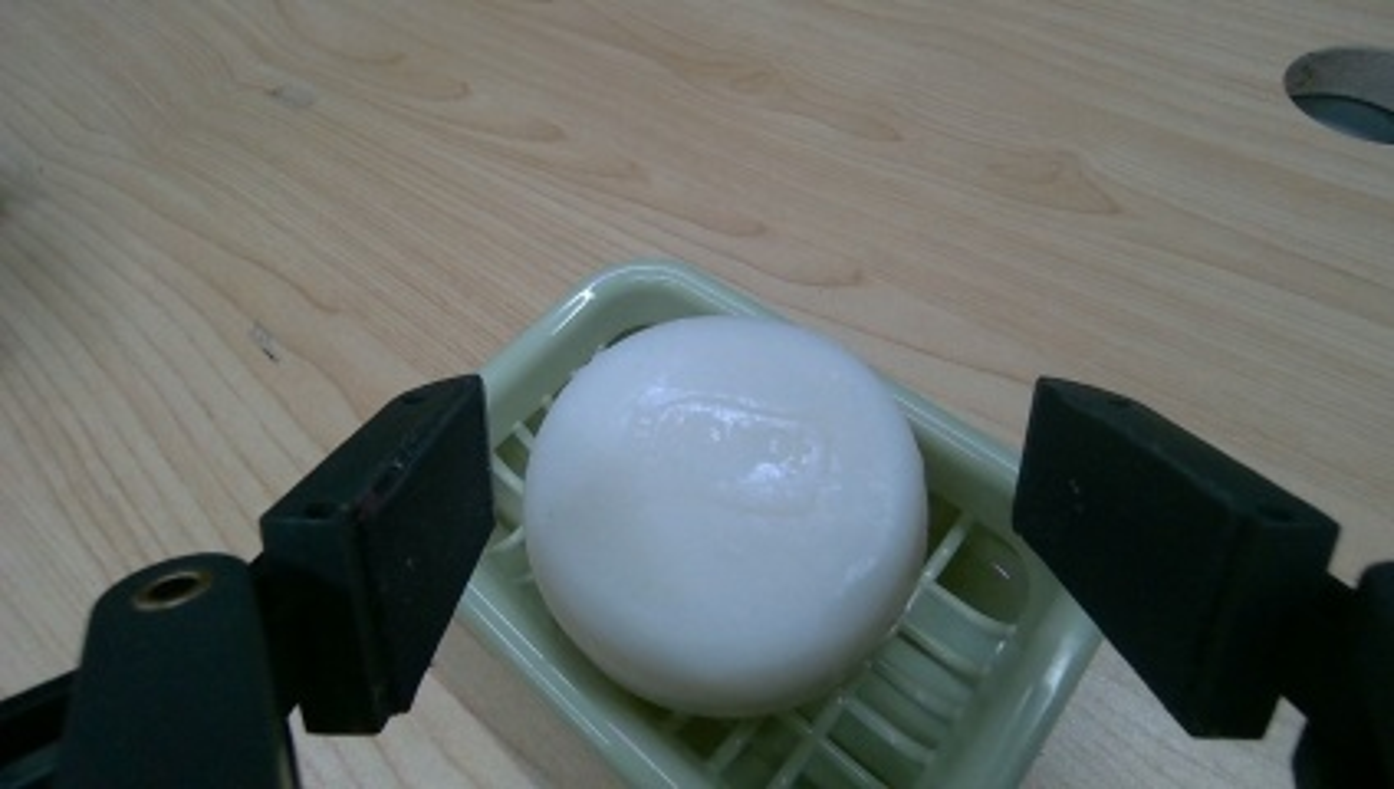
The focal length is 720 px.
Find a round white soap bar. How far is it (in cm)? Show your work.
Pixel: (728, 514)
Edges: (524, 516), (925, 516)
Size in the image = 925 − 524 = 401 px
Real size ≈ 6.2 cm
Depth = focal length × real size ÷ size in the image = 720 × 6.2 ÷ 401 = 11.1 cm
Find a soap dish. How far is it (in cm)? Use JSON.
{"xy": [935, 718], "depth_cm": 11.7}
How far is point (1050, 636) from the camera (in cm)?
11.2
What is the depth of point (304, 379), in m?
0.20
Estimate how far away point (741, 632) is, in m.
0.10
